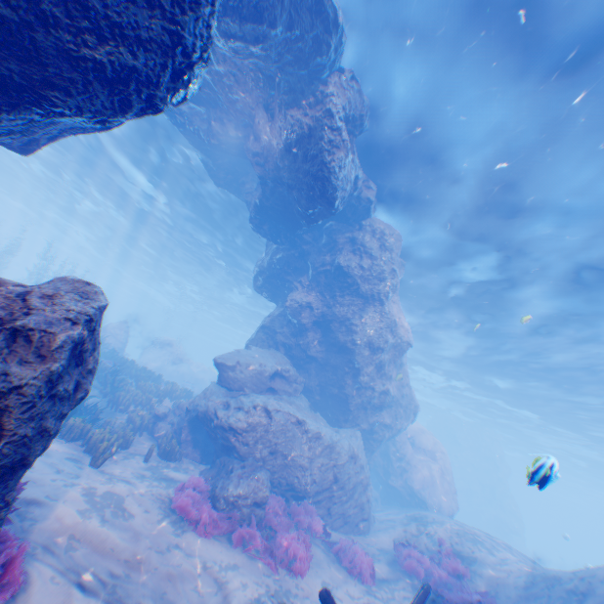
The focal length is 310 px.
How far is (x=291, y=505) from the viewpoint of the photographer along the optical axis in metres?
10.6

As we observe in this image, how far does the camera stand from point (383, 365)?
1427 centimetres

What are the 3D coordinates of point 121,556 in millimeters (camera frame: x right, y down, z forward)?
(-3369, 4759, 5875)

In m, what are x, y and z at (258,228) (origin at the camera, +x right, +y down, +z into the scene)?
(-1.94, -3.28, 13.96)

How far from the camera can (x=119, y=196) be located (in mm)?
24827

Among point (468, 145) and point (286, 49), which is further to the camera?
point (468, 145)

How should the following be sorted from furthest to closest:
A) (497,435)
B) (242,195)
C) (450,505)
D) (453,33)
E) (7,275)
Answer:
(7,275), (497,435), (450,505), (242,195), (453,33)

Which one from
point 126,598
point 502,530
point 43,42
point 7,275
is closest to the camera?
point 43,42

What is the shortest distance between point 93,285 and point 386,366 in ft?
41.6

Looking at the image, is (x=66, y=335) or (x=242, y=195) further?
(x=242, y=195)

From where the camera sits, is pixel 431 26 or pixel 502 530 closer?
pixel 431 26

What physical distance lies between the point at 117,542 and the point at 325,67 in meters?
12.4

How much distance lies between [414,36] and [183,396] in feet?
61.8

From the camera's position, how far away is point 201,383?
97.8 feet

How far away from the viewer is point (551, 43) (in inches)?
278

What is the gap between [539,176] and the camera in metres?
9.83

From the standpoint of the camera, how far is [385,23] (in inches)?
316

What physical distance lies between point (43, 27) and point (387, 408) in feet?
56.7

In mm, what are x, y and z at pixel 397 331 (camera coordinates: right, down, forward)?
(4438, 1392, 14521)

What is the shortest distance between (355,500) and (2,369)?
1291 centimetres

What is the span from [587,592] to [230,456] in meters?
10.8

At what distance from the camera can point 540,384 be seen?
23.7m

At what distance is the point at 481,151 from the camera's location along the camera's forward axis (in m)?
9.92
